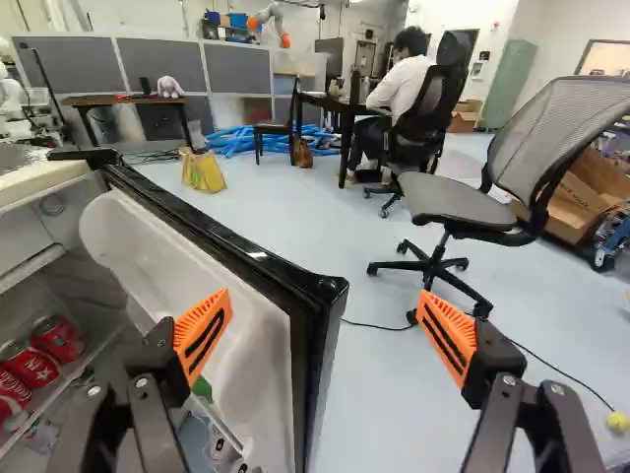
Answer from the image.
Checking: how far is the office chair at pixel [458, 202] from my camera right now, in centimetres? About 98.4 centimetres from the camera.
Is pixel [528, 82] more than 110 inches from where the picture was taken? yes
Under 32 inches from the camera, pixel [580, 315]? no
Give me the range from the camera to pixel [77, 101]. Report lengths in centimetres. It's about 207.3 centimetres away.
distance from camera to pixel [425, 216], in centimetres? Roughly 88.2 centimetres from the viewpoint.
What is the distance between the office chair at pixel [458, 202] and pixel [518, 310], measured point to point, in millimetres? 772 millimetres
